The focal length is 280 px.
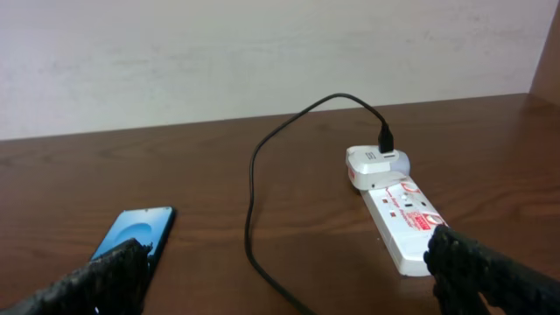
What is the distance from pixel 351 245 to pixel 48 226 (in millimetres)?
387

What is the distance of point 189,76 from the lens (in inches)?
21.94

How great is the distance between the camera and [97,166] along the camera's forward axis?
49.1cm

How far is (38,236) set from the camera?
0.35 m

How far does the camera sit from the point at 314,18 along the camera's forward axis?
0.52 metres

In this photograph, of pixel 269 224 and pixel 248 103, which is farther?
pixel 248 103

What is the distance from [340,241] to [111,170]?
395 mm

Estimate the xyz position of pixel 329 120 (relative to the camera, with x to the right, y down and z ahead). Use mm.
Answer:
(104, -72, 570)

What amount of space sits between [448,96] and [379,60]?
0.599ft

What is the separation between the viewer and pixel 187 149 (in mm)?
515

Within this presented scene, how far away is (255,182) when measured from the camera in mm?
415

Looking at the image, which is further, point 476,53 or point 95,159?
point 476,53

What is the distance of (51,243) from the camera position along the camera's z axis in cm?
34.2

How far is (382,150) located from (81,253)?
37.5cm

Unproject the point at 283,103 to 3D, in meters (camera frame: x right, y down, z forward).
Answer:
(0.014, -0.110, 0.597)

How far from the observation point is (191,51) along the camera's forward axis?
533 millimetres

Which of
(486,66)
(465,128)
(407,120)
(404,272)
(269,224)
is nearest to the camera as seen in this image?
(404,272)

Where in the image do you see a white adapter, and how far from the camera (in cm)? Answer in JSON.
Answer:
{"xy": [372, 166], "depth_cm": 33.0}
